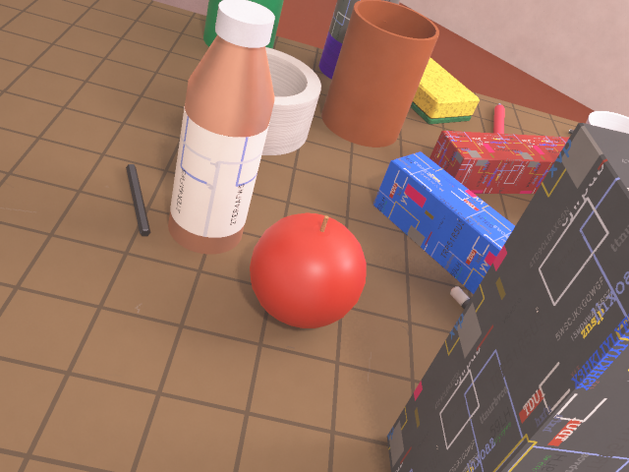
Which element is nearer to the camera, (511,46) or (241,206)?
(241,206)

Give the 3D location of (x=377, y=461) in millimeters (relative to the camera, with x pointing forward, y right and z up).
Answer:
(325, 33, -118)

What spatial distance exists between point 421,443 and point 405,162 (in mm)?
237

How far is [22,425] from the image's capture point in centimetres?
29.1

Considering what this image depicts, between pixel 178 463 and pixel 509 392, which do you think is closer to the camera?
pixel 509 392

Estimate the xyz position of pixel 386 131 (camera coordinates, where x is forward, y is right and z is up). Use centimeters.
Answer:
(55.8, 6.5, 9.4)

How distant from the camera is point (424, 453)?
0.936 ft

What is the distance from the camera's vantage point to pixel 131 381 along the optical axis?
12.72 inches

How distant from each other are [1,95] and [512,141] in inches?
16.91

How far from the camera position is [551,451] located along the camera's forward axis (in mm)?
211

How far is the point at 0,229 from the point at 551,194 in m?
0.317

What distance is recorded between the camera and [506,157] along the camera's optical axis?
53.4cm

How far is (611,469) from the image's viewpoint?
0.219m

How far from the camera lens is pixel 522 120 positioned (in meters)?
0.693

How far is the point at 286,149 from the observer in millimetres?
518

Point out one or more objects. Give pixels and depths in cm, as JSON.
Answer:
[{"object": "bottle", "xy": [223, 131], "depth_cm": 34.6}]

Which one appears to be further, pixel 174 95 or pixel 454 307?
pixel 174 95

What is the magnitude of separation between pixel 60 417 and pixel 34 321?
0.205 ft
